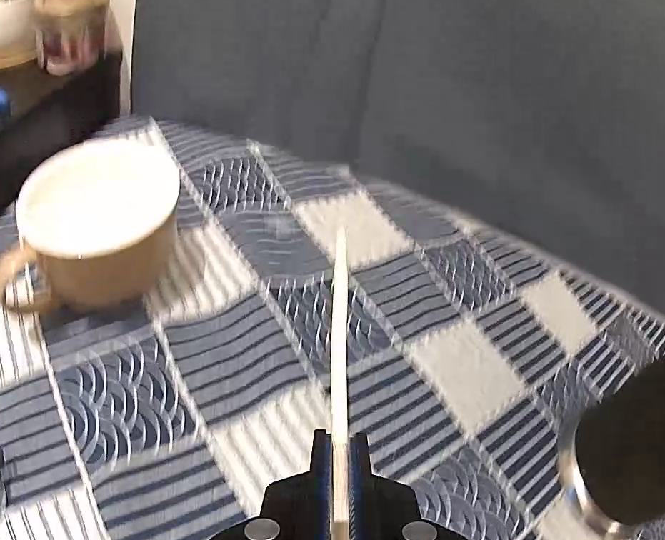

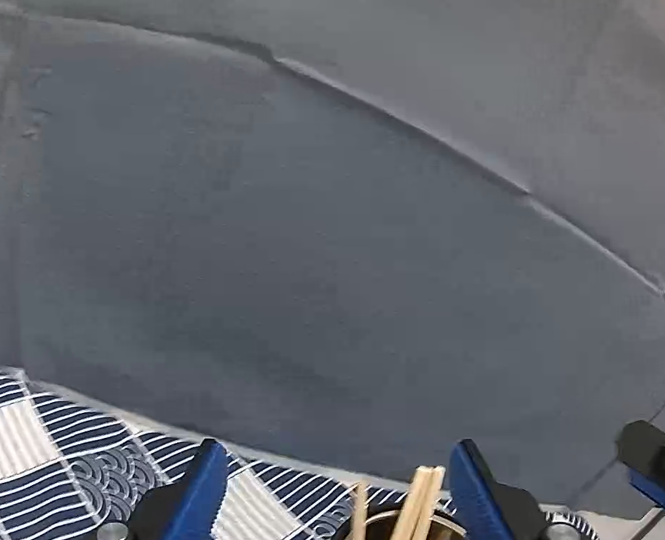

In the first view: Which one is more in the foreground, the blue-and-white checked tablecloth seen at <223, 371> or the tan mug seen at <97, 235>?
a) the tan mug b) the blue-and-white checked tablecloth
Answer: a
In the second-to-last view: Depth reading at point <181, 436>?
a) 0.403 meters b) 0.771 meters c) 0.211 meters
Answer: c
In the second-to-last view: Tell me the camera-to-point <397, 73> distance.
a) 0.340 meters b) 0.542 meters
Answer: a
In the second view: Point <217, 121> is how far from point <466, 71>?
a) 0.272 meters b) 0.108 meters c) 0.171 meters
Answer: c
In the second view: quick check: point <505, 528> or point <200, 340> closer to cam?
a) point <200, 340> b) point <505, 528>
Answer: b
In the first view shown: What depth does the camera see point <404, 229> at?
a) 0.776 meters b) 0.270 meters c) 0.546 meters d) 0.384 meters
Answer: d
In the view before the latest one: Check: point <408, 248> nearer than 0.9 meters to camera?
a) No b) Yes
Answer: b
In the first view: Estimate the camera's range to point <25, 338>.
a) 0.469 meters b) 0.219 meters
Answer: b
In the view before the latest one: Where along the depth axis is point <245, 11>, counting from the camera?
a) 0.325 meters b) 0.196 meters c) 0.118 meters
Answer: a
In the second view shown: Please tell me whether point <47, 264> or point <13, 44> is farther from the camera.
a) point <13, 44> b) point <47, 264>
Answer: b
